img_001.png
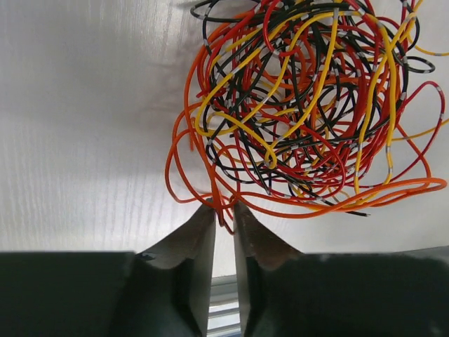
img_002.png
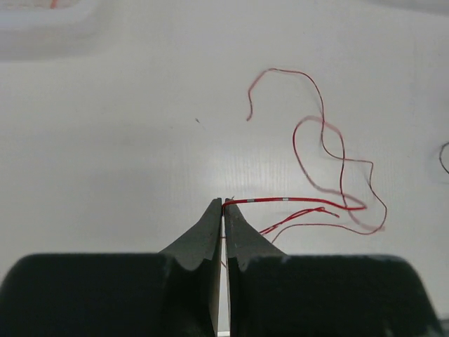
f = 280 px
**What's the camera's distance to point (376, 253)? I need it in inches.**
14.6 inches

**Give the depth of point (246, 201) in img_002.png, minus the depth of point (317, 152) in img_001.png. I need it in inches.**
8.6 inches

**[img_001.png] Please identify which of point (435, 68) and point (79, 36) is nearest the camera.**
Point (79, 36)

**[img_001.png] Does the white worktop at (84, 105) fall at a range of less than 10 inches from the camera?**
Yes

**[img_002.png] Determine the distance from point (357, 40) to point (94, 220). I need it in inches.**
16.4 inches

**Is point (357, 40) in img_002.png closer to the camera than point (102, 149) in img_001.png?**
No

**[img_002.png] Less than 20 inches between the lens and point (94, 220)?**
Yes

